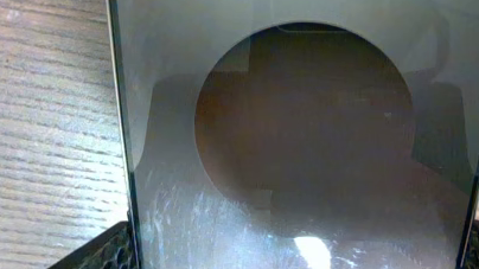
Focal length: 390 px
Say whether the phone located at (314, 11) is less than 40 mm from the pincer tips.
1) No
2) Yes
1
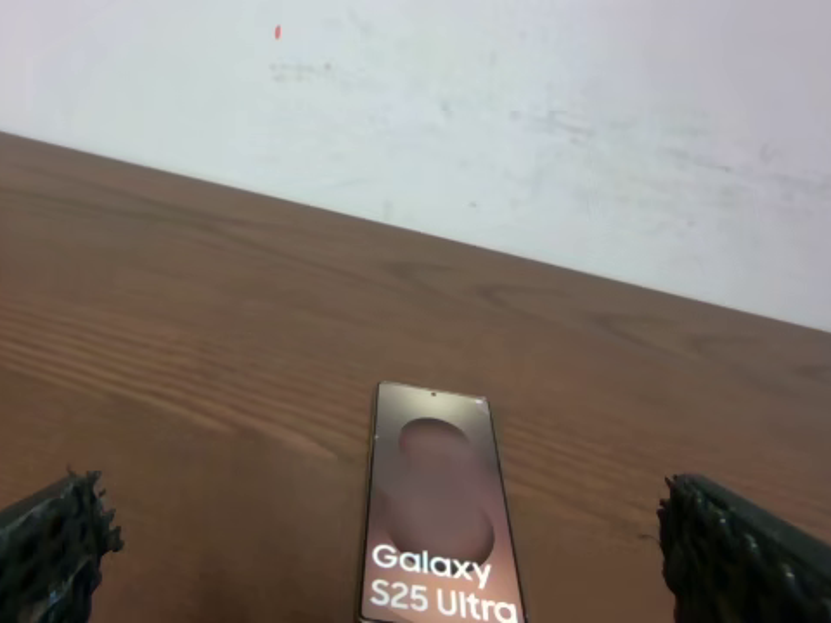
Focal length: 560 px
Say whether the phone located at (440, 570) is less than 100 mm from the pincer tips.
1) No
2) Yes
1
